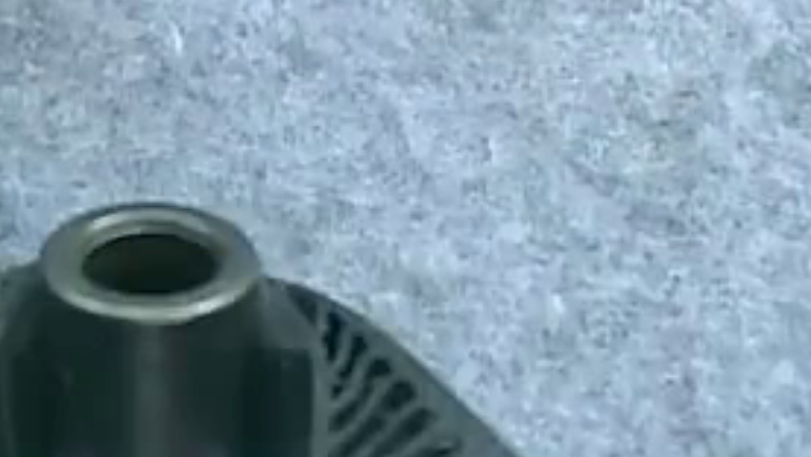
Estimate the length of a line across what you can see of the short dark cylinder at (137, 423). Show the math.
Real span ≈ 1.6 cm
Edge pixels: (54, 423), (241, 423)
Span in the image = 241 − 54 = 187 px
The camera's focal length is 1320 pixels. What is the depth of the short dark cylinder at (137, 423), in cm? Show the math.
Depth = focal length × real span ÷ span in the image = 1320 × 1.6 ÷ 187 = 11.3 cm
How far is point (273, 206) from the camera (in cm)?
18.5
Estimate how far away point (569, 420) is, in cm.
17.3
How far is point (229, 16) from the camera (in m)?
0.197
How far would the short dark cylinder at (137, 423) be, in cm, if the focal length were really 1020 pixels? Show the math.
Depth = focal length × real span ÷ span in the image = 1020 × 1.6 ÷ 187 = 8.7 cm
